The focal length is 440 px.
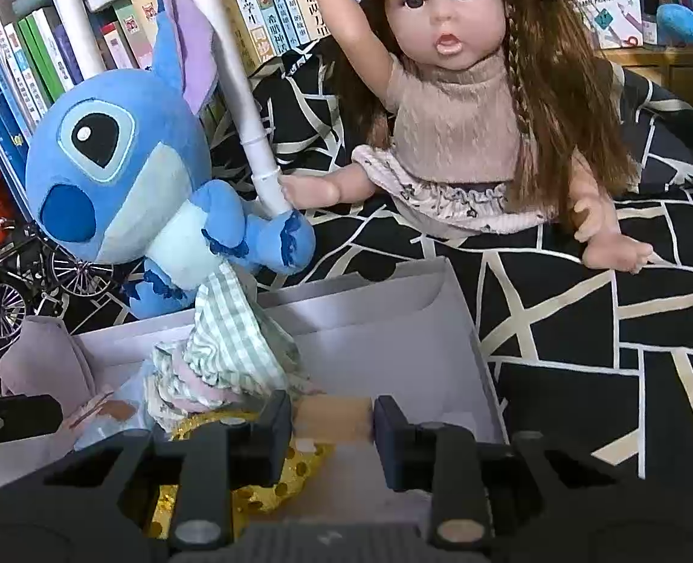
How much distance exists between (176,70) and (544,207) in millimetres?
243

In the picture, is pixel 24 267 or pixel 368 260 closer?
pixel 368 260

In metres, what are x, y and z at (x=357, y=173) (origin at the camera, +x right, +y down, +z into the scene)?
(0.008, -0.077, 0.317)

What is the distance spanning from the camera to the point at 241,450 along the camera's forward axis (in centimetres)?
9.0

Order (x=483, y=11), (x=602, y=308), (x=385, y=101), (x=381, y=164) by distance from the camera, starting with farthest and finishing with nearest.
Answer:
1. (x=381, y=164)
2. (x=385, y=101)
3. (x=602, y=308)
4. (x=483, y=11)

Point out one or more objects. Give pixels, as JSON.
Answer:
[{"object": "gold pouch", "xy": [304, 468]}]

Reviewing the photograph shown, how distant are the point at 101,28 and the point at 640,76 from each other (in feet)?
1.42

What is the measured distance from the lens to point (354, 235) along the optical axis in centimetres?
31.8

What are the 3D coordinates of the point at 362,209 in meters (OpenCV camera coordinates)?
(0.012, -0.055, 0.340)

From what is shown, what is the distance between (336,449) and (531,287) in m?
0.14

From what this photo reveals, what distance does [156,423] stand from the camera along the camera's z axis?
0.20 meters

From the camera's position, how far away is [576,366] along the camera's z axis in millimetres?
196

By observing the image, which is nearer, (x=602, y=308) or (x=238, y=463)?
(x=238, y=463)

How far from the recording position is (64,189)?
22.1 centimetres

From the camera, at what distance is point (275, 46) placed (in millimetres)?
323

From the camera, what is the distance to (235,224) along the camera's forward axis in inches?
10.57

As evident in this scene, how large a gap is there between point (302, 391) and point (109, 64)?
309mm

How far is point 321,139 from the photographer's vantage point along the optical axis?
34.7 centimetres
